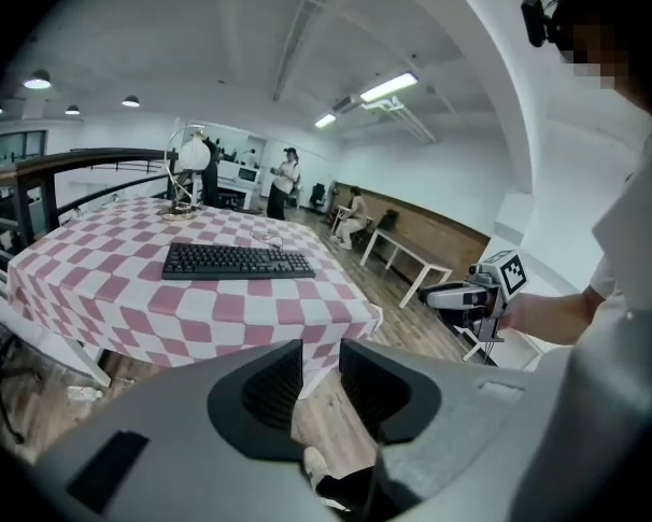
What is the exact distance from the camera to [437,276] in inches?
98.56

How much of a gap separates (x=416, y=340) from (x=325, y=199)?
5.600 meters

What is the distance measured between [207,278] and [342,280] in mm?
452

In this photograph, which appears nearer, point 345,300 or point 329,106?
point 345,300

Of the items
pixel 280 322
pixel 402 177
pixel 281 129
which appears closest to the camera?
pixel 280 322

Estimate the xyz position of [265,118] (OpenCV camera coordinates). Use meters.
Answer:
(-2.120, -4.955, 4.376)

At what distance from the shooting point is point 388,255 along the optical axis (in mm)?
3628

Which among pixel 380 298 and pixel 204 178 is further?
pixel 380 298

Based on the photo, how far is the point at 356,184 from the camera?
4.679m

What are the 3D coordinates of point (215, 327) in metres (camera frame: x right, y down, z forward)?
(-0.235, 0.144, 0.297)

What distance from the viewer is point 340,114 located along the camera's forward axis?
3078 mm

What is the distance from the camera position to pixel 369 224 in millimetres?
4183

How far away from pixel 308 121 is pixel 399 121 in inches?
156.57

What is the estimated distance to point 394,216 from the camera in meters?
3.400

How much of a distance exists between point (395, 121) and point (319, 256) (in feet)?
13.976

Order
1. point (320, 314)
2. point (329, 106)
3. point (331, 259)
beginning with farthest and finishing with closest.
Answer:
point (329, 106), point (331, 259), point (320, 314)

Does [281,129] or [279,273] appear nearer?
[279,273]

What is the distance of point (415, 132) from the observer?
248.5cm

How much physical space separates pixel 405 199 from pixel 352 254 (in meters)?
1.664

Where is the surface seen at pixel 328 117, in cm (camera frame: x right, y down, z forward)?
(7.6, -382.2, 349.3)

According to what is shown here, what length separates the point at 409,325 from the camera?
5.981 feet

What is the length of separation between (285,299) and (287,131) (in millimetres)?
6567

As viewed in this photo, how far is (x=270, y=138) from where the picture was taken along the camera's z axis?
4.785 metres
